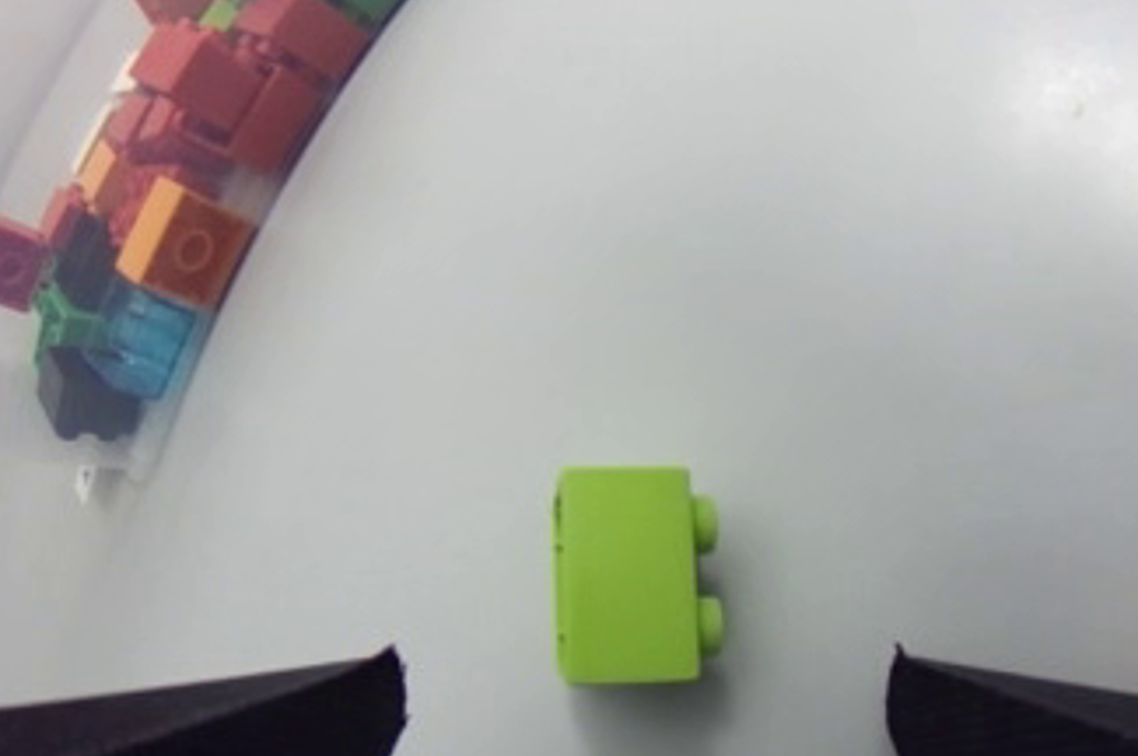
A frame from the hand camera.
<question>Compute the real length of the green brick at (628, 575). (Unit: inches)</question>
<answer>1.2 inches.</answer>
<question>How wide do my fingers need to spread to hold the green brick at (628, 575), in inches?</question>
<answer>0.8 inches.</answer>
<question>What's the range from the camera to the green brick at (628, 575), in inches?</question>
<answer>4.4 inches.</answer>
